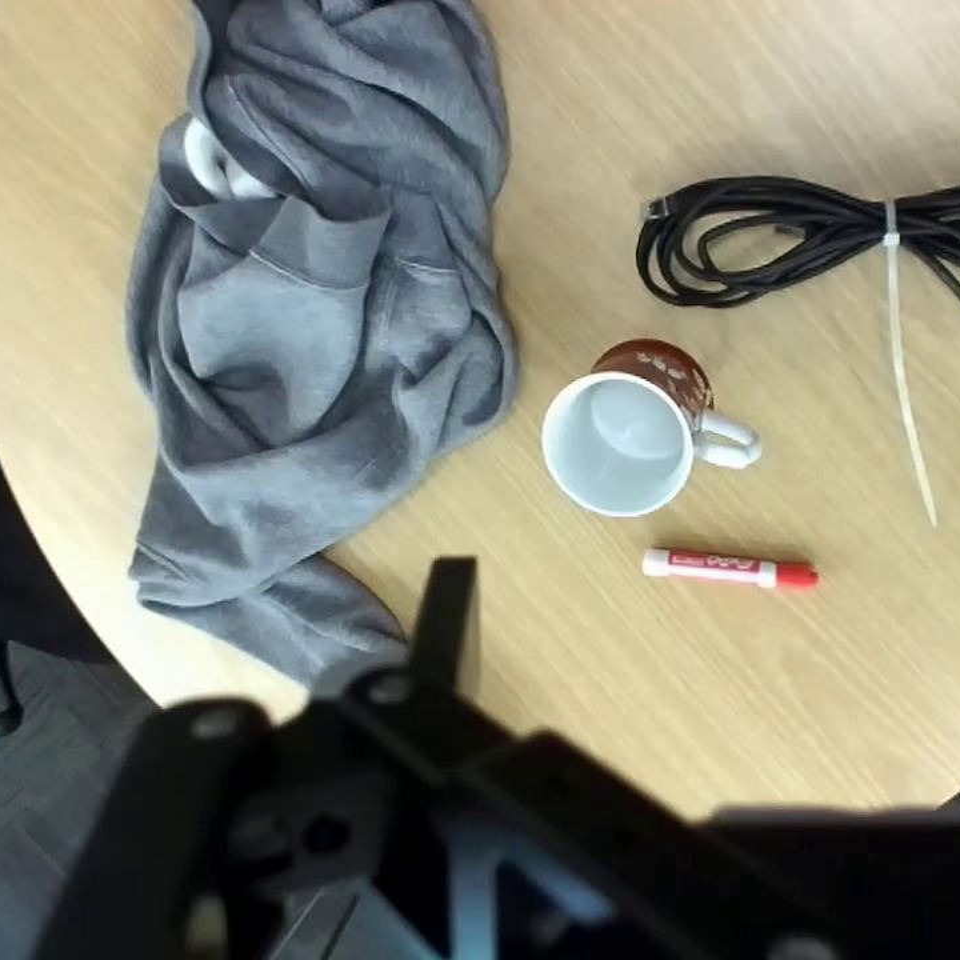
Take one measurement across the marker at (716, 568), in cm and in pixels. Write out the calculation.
Physical size ≈ 12.1 cm
Endpoints: (643, 560), (818, 579)
Size in pixels = √((818 − 643)² + (579 − 560)²) = 176 px
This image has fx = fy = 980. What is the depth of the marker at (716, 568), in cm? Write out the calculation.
Distance = focal length × physical size ÷ size in pixels = 980 × 12.1 ÷ 176 = 67.4 cm
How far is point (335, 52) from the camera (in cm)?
56.2
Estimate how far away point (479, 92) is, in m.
0.587
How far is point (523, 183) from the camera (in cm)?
64.1
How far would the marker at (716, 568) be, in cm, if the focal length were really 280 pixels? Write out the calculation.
Distance = focal length × physical size ÷ size in pixels = 280 × 12.1 ÷ 176 = 19.2 cm
